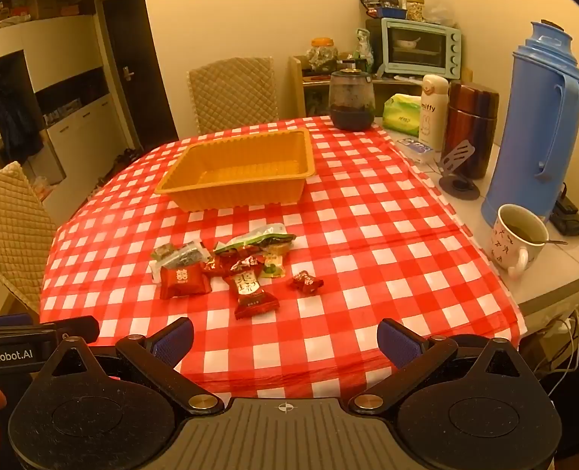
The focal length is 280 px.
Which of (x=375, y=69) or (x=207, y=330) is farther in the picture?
(x=375, y=69)

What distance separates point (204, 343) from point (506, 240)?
395 millimetres

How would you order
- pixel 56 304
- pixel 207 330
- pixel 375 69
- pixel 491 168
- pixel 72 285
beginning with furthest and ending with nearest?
pixel 375 69 → pixel 491 168 → pixel 72 285 → pixel 56 304 → pixel 207 330

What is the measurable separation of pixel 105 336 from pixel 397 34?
1.524m

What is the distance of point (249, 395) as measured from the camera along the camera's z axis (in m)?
0.242

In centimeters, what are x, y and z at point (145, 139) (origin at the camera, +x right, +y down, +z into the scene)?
(-178.3, -122.6, 305.7)

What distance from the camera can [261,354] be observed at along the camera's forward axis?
0.275 metres

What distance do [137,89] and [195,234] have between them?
3235 mm

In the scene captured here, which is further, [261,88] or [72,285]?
[261,88]

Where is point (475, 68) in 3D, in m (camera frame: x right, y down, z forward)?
(0.923, -0.848, 0.997)

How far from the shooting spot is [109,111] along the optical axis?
97.08 inches

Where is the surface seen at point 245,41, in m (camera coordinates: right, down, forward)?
(-0.231, -1.058, 1.260)

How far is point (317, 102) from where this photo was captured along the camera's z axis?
147.1 centimetres

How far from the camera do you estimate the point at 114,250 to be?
440 millimetres

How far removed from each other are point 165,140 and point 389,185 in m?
3.300

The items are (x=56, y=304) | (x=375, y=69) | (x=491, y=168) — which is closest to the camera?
(x=56, y=304)

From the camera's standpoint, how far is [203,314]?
1.052 feet

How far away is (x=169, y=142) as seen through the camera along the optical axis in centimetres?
311.2

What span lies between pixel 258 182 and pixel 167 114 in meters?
3.113

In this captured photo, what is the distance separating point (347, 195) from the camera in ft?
1.573

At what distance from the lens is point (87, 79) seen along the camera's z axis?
2.101 m

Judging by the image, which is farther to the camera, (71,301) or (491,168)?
(491,168)

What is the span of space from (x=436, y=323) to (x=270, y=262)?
219mm
